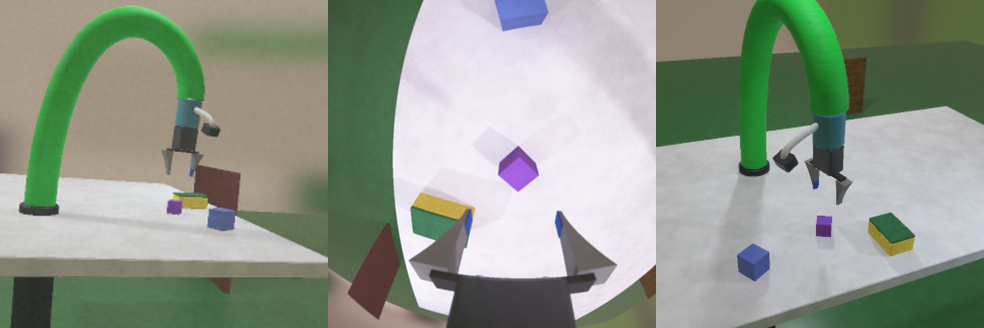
(1) If I want the jaws centered on the cube seen at column 518, row 169 vertically in the wrist view, how far up or down do I go?
Solution: 0.4 inches up
(2) depth of the cube seen at column 518, row 169
Solution: 8.1 inches
